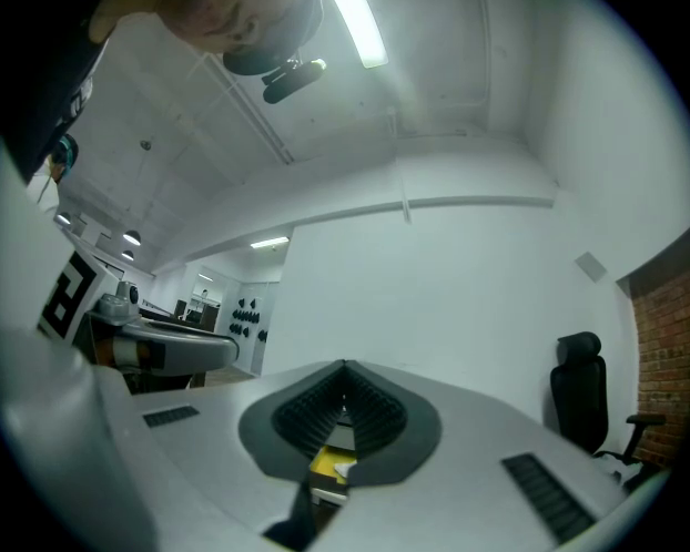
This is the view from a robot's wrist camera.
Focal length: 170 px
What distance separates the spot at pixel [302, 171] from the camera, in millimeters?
1753
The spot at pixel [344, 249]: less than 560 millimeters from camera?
No.
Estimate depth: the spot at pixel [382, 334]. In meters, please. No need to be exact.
0.87
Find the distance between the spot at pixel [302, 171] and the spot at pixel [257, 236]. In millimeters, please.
919
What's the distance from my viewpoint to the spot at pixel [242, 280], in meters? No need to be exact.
3.86
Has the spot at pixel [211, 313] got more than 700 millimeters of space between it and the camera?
Yes.
